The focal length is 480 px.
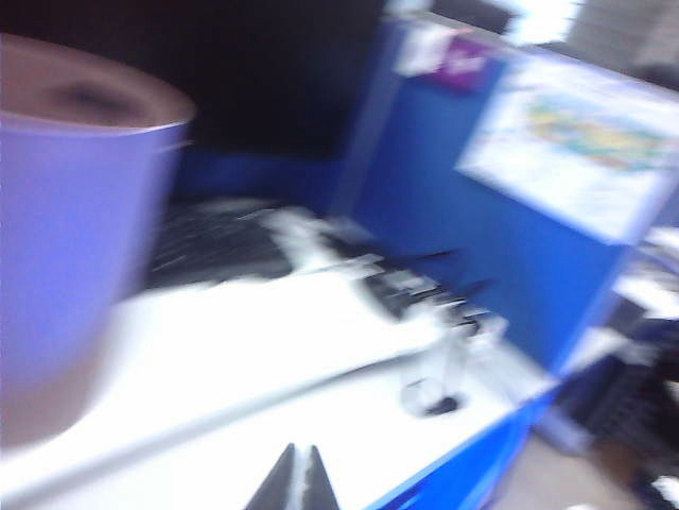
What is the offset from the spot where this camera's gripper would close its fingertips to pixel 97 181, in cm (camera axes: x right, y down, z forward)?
(-13.8, -8.2, 18.9)

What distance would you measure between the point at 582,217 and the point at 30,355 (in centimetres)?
73.4

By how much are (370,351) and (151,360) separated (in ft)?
0.877

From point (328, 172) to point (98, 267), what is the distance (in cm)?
78.3

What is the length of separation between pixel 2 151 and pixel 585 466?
2117mm

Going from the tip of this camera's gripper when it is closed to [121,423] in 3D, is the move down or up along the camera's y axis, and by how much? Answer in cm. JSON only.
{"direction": "down", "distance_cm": 10.6}

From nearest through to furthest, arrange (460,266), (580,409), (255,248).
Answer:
(255,248)
(460,266)
(580,409)

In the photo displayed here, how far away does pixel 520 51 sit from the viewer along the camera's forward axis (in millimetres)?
812

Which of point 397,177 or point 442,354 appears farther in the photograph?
point 397,177

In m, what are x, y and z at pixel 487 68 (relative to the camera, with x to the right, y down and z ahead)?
(0.246, -0.332, 0.856)

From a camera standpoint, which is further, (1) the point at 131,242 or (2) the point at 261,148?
(2) the point at 261,148

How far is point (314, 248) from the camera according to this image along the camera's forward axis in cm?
84.0

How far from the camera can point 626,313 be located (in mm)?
1145

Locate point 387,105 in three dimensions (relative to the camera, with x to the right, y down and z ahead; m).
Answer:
(0.083, -0.319, 1.022)

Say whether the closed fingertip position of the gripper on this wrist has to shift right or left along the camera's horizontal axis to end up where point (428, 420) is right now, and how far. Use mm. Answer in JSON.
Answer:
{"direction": "right", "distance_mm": 112}

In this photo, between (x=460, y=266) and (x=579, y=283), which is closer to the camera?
(x=579, y=283)

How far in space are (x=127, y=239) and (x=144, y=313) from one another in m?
0.238

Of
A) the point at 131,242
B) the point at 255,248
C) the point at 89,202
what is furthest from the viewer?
the point at 255,248

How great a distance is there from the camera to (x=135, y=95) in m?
0.399

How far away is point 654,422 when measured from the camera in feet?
6.278

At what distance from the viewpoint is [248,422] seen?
52.4 cm

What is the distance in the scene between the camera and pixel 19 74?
391 mm

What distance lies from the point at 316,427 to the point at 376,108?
0.720 metres

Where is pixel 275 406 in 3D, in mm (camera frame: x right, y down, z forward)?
(-84, 173, 557)

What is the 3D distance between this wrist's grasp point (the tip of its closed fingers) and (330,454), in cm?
46.2

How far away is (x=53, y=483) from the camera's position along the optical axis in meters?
0.370

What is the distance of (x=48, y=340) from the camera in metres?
0.324
